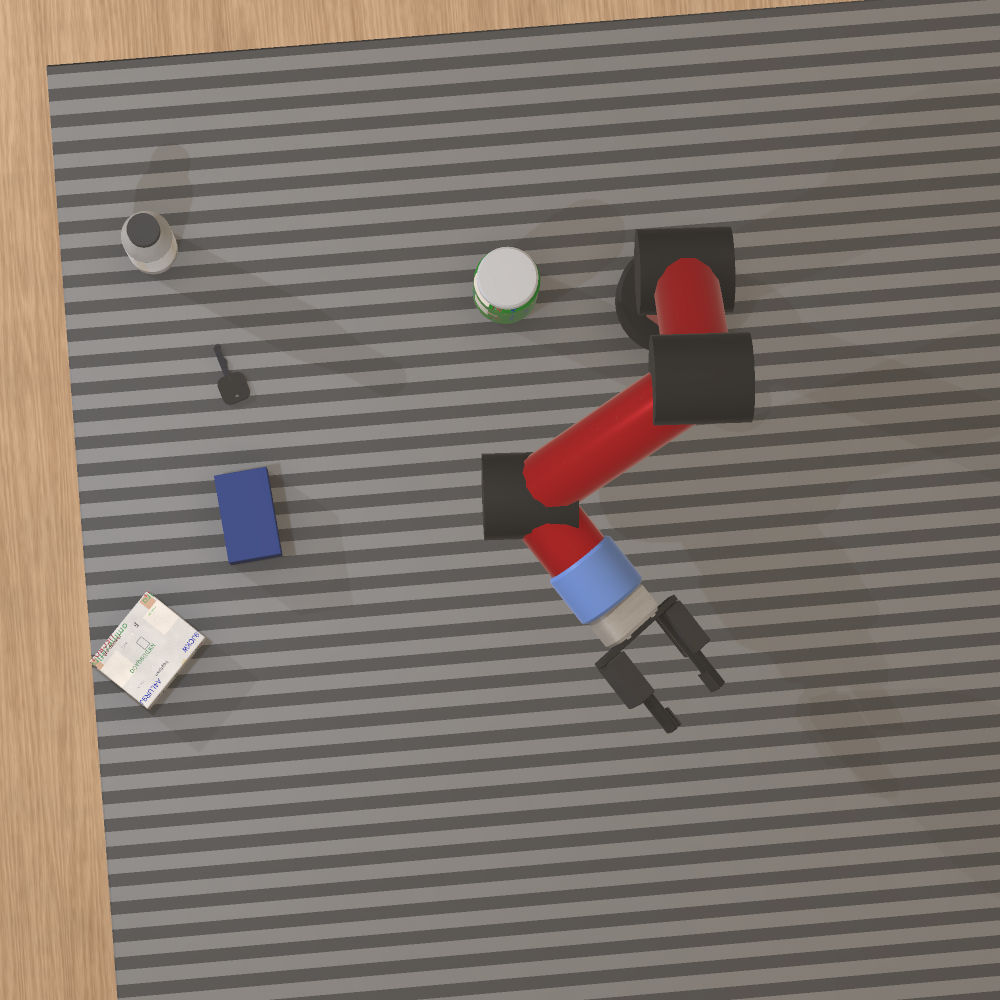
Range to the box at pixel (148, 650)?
about 3.06 metres
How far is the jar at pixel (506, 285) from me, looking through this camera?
about 3.03 metres
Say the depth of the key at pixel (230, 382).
about 3.11 metres
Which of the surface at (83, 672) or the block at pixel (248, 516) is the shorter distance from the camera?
the block at pixel (248, 516)
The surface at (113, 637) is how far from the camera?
about 3.06 metres
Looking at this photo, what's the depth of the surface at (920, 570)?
about 3.11 metres
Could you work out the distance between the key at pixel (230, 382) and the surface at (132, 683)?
about 0.30 metres
